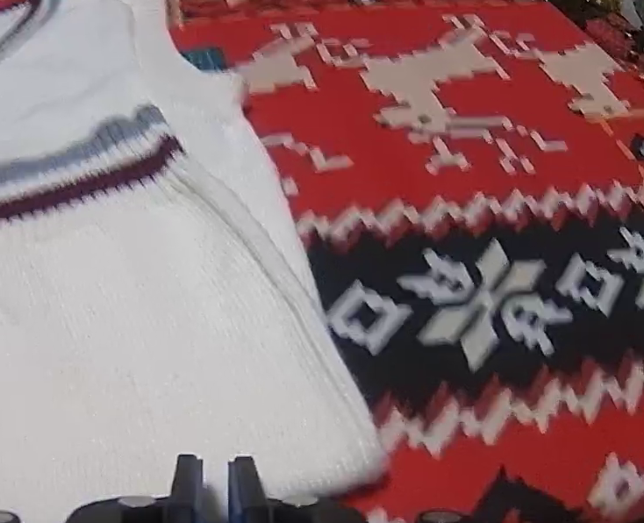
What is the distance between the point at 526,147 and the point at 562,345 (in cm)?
11.9

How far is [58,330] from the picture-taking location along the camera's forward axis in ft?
0.665

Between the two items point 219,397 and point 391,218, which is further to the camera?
point 391,218

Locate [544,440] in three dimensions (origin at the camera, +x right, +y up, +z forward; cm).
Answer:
(7.3, -5.5, 19.6)

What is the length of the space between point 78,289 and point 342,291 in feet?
0.309

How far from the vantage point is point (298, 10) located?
40.9 cm

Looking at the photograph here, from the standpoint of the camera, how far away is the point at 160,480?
169 millimetres

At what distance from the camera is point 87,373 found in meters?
0.192

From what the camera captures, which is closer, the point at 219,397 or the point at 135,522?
the point at 135,522

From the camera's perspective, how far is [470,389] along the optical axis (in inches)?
8.25

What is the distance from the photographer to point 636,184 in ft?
0.956

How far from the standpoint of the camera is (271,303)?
0.691 ft

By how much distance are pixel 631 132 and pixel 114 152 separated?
0.264m

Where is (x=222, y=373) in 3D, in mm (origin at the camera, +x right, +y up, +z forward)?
(-30, -34, 193)

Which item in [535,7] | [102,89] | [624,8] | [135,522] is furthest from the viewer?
[624,8]

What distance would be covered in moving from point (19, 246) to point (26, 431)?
82mm

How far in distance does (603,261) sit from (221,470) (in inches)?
6.92

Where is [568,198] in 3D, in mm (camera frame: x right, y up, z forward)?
(112, 29, 280)

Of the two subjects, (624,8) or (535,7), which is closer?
(535,7)

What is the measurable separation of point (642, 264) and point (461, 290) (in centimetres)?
8.7

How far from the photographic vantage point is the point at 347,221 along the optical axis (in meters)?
0.263

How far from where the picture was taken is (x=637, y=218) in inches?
10.79

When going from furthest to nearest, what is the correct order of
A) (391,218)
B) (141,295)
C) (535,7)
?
(535,7) → (391,218) → (141,295)
